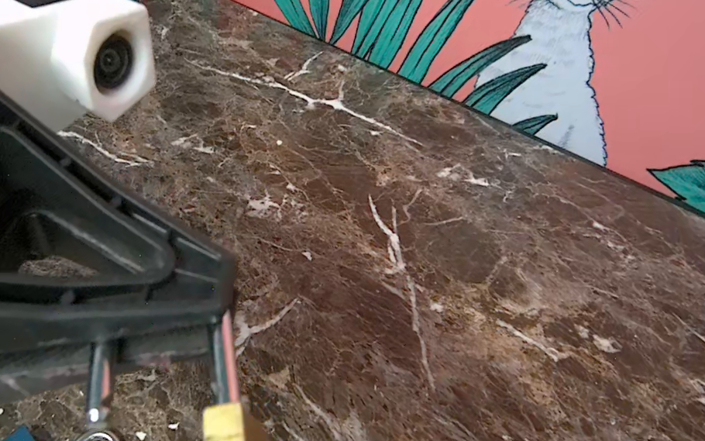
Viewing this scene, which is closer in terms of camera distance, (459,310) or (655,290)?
(459,310)

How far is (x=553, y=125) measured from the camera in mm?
576

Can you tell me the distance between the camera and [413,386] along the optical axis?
355mm

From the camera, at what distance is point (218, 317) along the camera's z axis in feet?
0.34

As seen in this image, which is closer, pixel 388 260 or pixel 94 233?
pixel 94 233

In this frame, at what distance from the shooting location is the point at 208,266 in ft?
0.35

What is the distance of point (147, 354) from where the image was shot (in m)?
0.10

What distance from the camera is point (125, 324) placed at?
9.4cm

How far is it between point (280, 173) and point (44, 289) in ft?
1.27

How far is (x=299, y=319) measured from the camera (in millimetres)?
375

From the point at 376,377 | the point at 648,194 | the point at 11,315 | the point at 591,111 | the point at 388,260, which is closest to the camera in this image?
the point at 11,315

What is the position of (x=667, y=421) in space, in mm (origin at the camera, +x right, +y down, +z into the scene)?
(184, 114, 368)

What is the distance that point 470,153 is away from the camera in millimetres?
524

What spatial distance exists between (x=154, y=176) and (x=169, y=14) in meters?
0.31

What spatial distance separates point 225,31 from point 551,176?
0.40 metres

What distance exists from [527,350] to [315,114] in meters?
0.28

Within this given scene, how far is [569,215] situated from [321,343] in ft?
0.80

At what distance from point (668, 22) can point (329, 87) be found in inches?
11.42

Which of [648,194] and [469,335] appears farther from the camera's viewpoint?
[648,194]

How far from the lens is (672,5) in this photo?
47.9cm

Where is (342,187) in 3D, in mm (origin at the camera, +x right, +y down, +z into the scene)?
(-14, -27, 471)

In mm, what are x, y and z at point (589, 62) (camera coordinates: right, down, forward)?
(205, -135, 531)

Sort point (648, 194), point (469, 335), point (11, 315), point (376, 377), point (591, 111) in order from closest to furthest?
point (11, 315) → point (376, 377) → point (469, 335) → point (648, 194) → point (591, 111)
